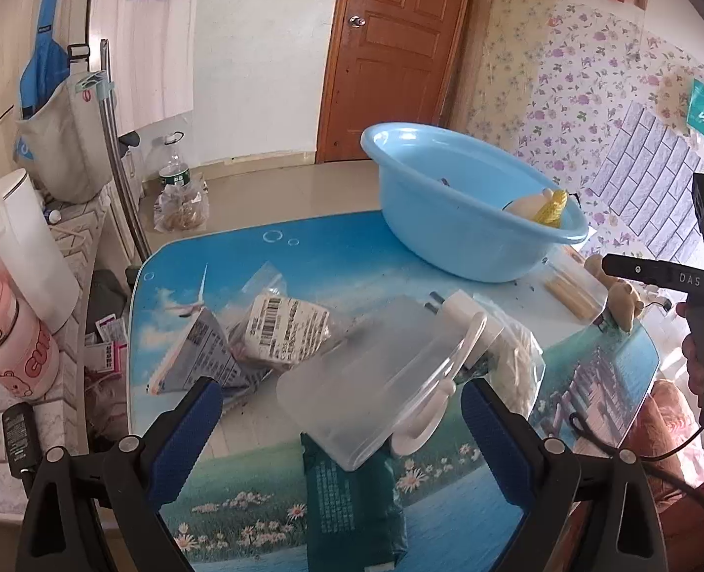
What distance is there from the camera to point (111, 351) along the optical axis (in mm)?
586

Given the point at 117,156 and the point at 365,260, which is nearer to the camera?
the point at 365,260

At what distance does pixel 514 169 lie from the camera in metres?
0.347

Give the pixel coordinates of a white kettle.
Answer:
[18,241]

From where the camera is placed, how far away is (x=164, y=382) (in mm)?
138

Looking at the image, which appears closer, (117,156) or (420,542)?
(420,542)

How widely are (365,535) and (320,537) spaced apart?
22mm

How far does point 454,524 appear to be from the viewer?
127 mm

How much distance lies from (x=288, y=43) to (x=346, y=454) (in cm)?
161.5

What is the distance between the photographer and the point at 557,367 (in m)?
0.219

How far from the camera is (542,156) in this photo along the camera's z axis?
1362mm

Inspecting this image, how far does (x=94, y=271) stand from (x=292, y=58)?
1.288m

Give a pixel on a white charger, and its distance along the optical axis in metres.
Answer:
(462, 320), 0.192 metres

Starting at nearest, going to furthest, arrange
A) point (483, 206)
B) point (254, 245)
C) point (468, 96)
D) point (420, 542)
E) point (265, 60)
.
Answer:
point (420, 542) → point (483, 206) → point (254, 245) → point (265, 60) → point (468, 96)

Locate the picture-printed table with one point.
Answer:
(250,463)

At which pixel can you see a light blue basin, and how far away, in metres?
(467, 211), 0.199 metres

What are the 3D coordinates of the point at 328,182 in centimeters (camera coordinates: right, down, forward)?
(-12.1, -55.3, 154.4)

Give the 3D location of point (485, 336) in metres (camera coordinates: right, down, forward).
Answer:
(0.088, 0.033, 0.186)

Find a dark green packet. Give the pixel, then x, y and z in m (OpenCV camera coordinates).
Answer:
(354, 512), at (0.002, 0.112, 0.119)

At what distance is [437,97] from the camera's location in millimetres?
1704

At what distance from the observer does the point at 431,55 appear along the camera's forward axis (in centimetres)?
143.9

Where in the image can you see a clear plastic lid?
(364, 384)

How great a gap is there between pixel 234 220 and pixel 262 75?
75.2 centimetres
